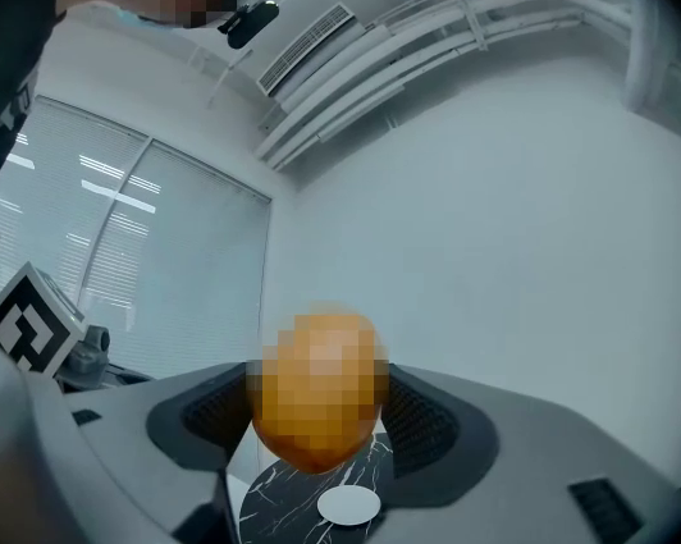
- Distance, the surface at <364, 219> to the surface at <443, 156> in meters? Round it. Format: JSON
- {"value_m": 0.65}
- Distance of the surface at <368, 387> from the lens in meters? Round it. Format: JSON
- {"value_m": 0.07}
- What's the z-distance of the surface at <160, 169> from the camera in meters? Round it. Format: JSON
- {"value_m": 0.88}
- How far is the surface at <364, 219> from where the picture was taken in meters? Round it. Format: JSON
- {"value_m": 1.28}
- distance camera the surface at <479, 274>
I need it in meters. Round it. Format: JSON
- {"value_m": 0.79}
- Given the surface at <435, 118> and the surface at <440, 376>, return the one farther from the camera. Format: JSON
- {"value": "surface at <435, 118>"}
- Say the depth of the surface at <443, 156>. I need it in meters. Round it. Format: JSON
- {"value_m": 1.03}
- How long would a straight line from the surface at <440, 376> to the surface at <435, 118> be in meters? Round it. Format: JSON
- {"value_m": 1.67}
